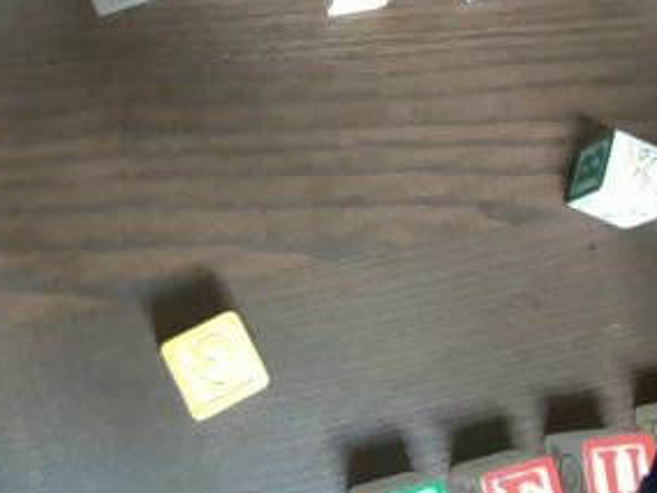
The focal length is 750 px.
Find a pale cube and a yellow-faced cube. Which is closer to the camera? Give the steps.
Pale cube: pixel (628, 167), depth ≈ 31.4 cm
Yellow-faced cube: pixel (216, 369), depth ≈ 27.0 cm
Comparison: 27.0 < 31.4
Answer: yellow-faced cube
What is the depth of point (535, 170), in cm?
34.1
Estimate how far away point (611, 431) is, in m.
0.320
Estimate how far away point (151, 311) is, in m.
0.300
